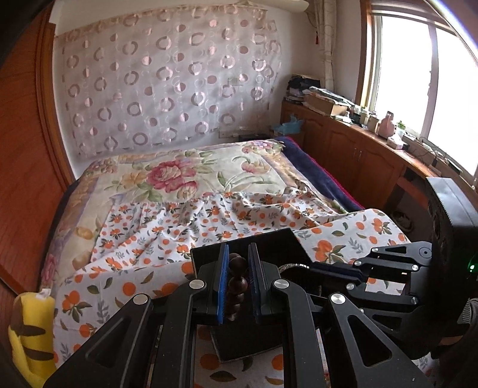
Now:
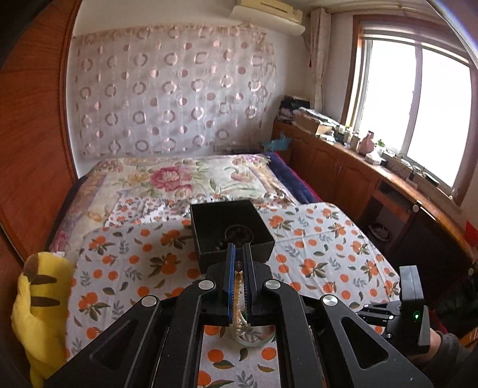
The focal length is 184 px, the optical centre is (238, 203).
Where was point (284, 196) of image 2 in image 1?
[307, 190]
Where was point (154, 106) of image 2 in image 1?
[150, 95]
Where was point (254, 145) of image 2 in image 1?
[263, 129]
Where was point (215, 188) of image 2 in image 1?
[224, 184]
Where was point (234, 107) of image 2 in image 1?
[238, 89]
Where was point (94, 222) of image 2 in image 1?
[84, 240]
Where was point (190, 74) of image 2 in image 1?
[186, 57]
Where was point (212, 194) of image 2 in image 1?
[222, 191]
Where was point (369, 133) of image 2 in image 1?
[389, 114]
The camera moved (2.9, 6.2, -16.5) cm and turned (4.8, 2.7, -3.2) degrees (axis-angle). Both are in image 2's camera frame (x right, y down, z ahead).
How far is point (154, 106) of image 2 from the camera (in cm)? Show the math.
In image 1: (150, 95)
Lens distortion: too large to triangulate
Depth ≈ 158.3 cm
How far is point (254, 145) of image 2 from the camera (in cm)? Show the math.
In image 1: (263, 129)
Lens distortion: small
With the camera's turn undone = (263, 129) rotated by (-4.8, -2.7, 3.2) degrees = (257, 148)
Shift in x = 257 − 254 = 3 px, too small to triangulate
Depth ≈ 222.6 cm
